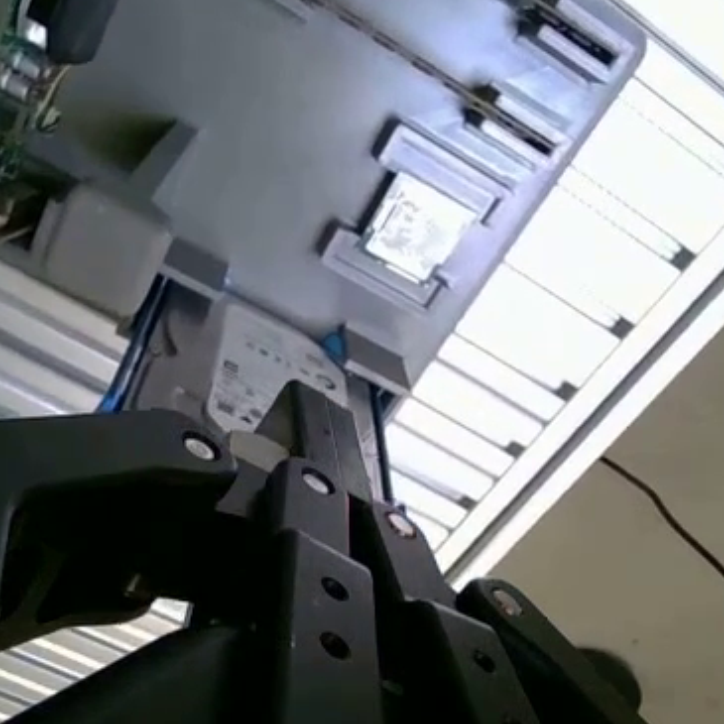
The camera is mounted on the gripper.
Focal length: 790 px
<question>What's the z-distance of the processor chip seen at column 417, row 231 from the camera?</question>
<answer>33.0 centimeters</answer>
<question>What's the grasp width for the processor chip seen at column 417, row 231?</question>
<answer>3.7 centimeters</answer>
